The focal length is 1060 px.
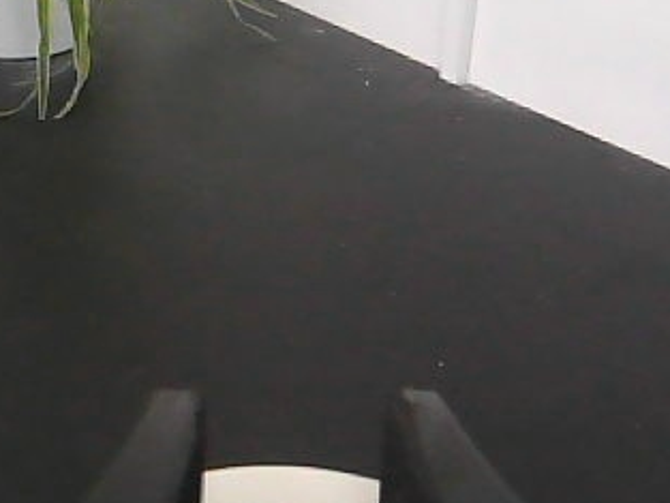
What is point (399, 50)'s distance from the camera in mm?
1113

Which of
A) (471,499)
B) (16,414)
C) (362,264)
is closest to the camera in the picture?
(471,499)

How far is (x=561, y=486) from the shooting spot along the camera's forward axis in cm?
55.5

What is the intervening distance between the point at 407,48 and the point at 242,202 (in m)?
0.37

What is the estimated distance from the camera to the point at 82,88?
3.259ft

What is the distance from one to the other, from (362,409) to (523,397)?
9.4 cm

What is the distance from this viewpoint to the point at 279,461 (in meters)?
0.56

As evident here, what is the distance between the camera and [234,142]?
0.90m

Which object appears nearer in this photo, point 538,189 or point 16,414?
point 16,414

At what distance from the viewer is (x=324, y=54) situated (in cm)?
109.8

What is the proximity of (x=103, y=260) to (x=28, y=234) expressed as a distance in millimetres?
69

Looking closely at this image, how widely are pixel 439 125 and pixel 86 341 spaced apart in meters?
0.43

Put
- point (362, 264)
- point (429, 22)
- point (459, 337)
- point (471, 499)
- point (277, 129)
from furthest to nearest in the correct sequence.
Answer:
point (429, 22) → point (277, 129) → point (362, 264) → point (459, 337) → point (471, 499)

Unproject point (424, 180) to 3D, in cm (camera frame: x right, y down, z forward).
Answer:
(7.2, -5.7, 85.3)

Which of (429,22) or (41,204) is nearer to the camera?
(41,204)

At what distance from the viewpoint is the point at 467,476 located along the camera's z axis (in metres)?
0.10

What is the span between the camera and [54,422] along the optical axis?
1.900 feet

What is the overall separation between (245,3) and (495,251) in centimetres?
60.1

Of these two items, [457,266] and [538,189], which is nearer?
[457,266]

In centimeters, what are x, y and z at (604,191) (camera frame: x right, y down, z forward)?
(21.2, -4.8, 84.6)

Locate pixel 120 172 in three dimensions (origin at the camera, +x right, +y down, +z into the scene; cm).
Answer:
(-17.2, -6.4, 84.3)

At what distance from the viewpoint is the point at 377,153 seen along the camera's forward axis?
2.930ft

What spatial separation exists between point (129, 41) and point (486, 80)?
0.38 meters
